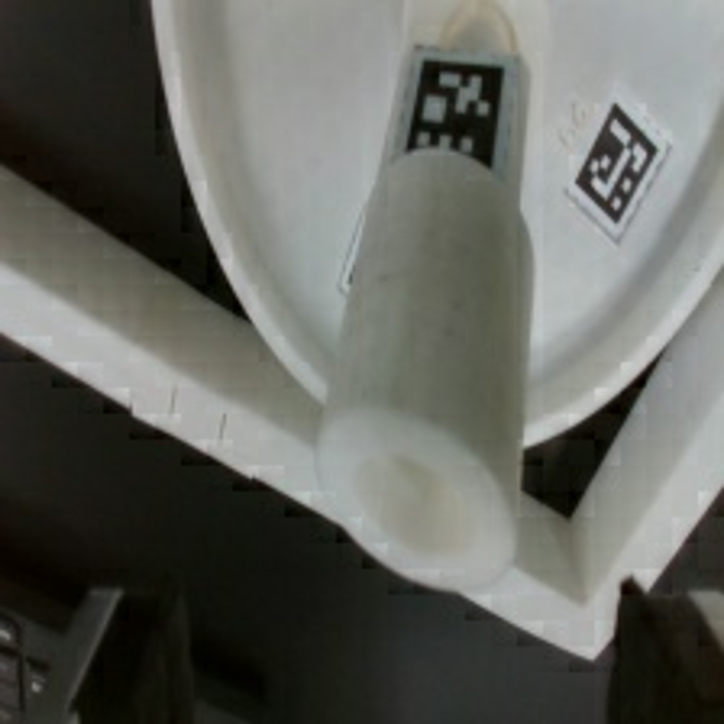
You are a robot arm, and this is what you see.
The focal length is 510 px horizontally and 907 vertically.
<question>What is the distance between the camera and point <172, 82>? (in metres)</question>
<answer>0.173</answer>
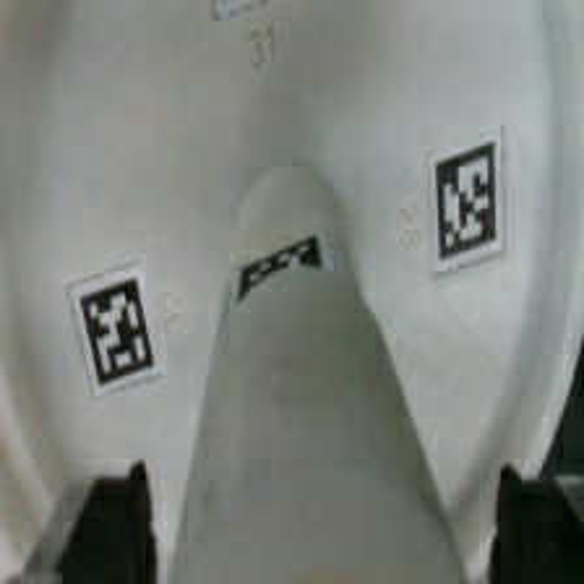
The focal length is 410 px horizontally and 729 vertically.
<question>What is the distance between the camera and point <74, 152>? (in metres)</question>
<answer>0.133</answer>
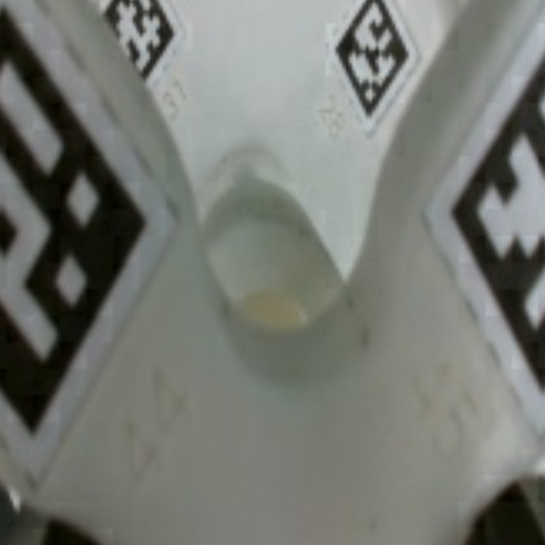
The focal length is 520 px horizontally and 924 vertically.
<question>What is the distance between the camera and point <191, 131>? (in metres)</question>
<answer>0.196</answer>
